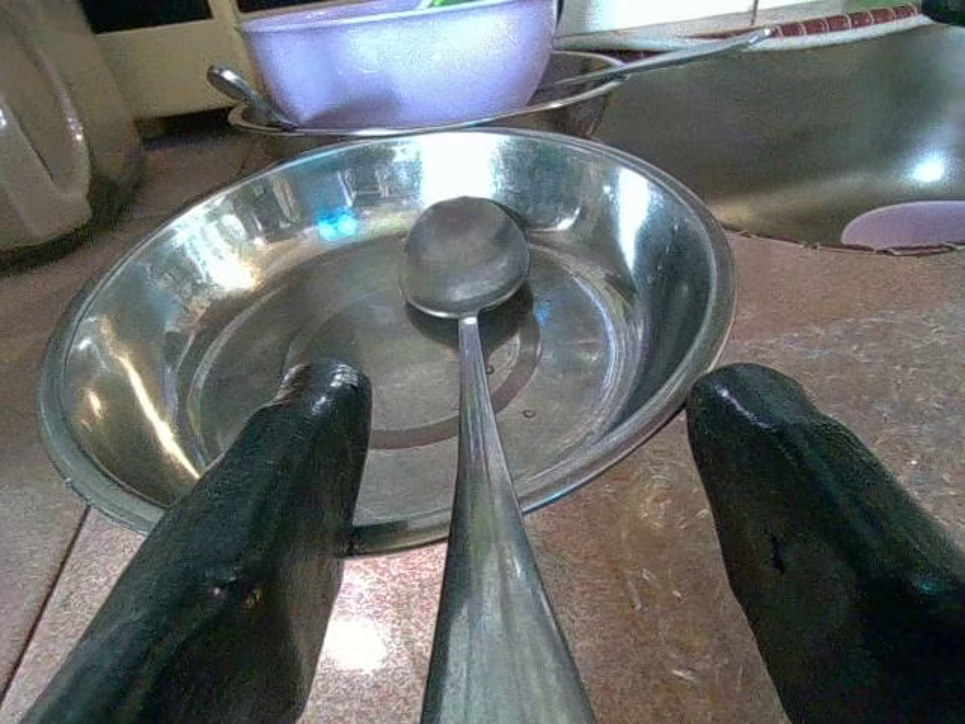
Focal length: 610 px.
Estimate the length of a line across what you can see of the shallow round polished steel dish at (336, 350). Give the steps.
Actual size ≈ 14.6 cm
Endpoints: (39, 383), (733, 308)
Size in the image = √((733 − 39)² + (383 − 308)²) = 698 px
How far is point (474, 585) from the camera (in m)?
0.072
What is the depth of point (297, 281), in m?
0.193
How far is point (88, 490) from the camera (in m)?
0.104
